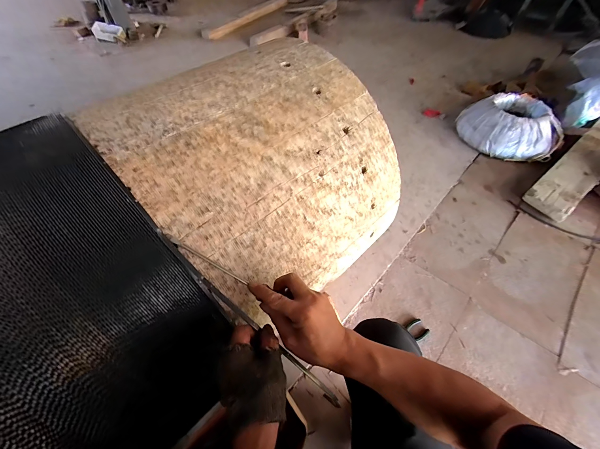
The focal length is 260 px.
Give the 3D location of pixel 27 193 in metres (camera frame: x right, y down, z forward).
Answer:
(-0.330, -0.038, 0.319)

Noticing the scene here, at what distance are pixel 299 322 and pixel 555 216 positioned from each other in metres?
1.281

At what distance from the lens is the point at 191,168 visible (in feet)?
1.286

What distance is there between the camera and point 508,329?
0.901 meters

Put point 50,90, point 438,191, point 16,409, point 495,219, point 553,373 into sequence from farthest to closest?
point 50,90
point 438,191
point 495,219
point 553,373
point 16,409

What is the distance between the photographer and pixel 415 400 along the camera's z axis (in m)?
0.339

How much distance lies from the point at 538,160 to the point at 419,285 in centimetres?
87.5

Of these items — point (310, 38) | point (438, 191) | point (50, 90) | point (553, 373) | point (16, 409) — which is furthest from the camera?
point (310, 38)

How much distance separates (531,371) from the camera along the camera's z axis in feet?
2.749

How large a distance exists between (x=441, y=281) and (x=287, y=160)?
33.92 inches

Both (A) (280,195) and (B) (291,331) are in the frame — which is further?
(A) (280,195)

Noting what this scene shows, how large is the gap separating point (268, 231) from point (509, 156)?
1.362 m

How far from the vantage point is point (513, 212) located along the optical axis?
1138 millimetres

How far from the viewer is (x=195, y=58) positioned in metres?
1.967

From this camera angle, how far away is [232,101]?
17.82 inches

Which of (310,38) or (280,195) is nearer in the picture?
(280,195)

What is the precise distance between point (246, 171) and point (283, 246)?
0.137 meters

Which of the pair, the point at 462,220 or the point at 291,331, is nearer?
the point at 291,331

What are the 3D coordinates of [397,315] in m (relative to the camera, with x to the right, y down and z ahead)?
(0.348, 0.327, 0.945)

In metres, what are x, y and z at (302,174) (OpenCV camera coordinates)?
(0.005, -0.088, 0.462)

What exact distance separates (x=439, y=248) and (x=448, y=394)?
867mm

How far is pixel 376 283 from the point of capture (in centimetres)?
101.4

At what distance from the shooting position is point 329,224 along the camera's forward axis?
0.504m
